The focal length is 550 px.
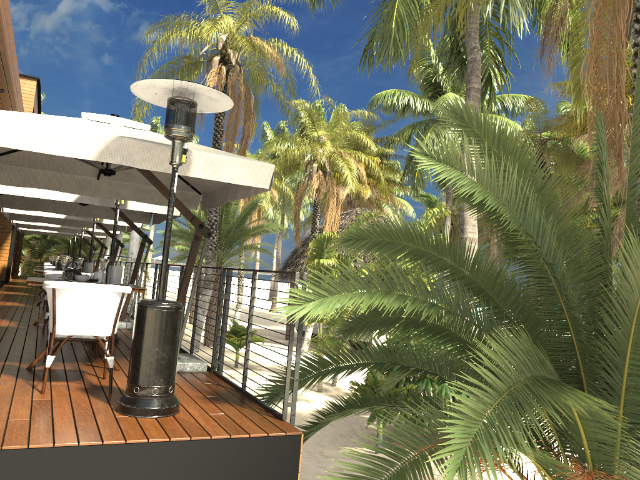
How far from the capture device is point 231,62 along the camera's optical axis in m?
19.3

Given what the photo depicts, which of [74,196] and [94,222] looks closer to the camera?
[74,196]

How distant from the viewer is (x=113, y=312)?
411 cm

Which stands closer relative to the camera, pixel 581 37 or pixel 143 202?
pixel 143 202

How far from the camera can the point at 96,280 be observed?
4804mm

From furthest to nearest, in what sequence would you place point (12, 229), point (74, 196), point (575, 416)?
point (12, 229), point (74, 196), point (575, 416)

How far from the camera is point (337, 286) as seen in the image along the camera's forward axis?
3.79 m

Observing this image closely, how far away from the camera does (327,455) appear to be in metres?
9.03

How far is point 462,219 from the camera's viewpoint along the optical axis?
11399 millimetres

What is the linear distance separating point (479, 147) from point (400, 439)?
2.50 meters

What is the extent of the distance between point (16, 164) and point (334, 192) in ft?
53.1

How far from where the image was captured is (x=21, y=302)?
11178 mm

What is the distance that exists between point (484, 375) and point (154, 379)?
82.2 inches

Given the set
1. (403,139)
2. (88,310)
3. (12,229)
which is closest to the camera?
(88,310)

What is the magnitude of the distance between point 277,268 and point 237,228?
1027 inches

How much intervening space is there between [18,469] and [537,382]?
2.65 metres

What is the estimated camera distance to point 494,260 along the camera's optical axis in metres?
4.70

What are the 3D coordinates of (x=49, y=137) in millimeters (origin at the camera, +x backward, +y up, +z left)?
(-3869, 644, 1892)

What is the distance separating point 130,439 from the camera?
3.03m

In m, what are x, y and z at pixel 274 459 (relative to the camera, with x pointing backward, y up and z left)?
(-3.37, -1.40, 0.28)

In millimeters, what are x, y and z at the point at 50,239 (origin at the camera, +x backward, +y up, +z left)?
(-30877, -572, 15027)

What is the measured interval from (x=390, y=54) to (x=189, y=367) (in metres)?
8.47

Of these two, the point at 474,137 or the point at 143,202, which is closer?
the point at 474,137
